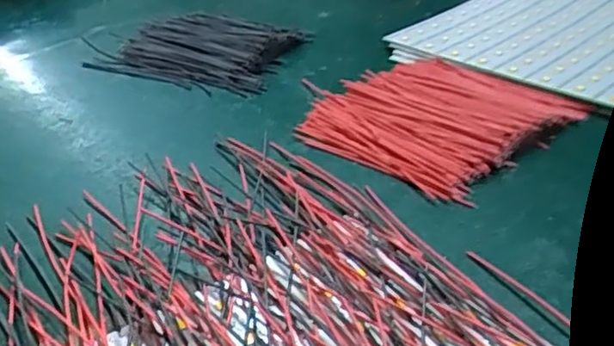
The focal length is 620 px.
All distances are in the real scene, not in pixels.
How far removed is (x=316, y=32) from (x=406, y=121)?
196 mm

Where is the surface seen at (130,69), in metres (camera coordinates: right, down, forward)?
(-0.146, -0.086, 0.512)

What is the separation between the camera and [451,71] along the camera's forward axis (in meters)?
0.430

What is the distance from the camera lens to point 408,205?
0.328 metres

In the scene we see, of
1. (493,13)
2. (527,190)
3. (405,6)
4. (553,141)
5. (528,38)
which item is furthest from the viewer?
(405,6)

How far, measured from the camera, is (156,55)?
0.506m

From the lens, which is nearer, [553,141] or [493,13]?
[553,141]

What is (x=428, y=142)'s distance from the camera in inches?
14.10

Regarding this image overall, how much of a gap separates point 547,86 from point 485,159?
0.106m

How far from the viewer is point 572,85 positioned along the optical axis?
40.4 cm

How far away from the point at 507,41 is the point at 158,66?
0.902ft

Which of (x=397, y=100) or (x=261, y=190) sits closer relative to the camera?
(x=261, y=190)

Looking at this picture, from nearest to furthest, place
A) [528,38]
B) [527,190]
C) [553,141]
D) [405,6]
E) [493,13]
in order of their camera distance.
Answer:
[527,190], [553,141], [528,38], [493,13], [405,6]

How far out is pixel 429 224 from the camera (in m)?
0.311

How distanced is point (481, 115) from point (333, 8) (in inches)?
10.59

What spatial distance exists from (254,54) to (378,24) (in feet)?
0.409

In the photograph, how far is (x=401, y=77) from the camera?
0.419m

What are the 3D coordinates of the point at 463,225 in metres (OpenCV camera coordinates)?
(0.077, 0.026, 0.304)

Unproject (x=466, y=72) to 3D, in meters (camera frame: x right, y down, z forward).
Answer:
(0.110, -0.069, 0.427)

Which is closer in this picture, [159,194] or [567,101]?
[159,194]

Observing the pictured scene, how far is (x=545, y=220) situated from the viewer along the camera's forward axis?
30.0 centimetres

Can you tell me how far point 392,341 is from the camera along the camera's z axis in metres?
0.240
